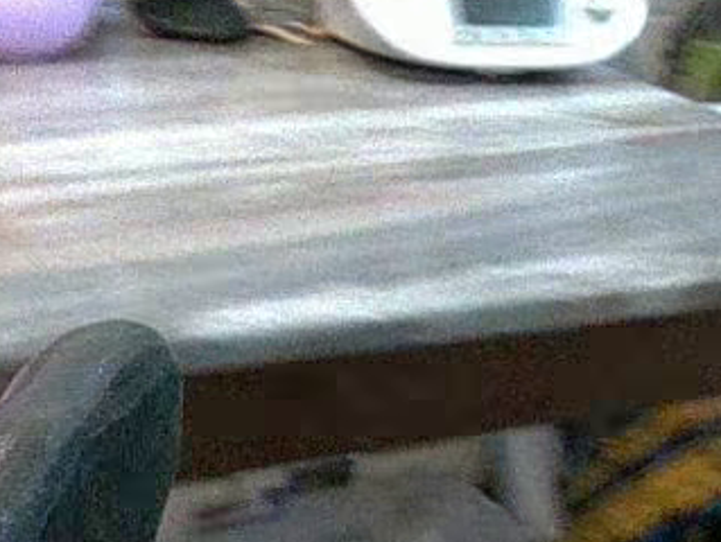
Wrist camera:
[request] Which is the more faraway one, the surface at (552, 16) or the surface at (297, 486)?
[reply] The surface at (297, 486).
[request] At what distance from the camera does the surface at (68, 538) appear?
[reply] 2.8 inches.
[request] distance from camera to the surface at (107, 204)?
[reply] 18.2 inches.
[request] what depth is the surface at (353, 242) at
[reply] 16.9 inches.
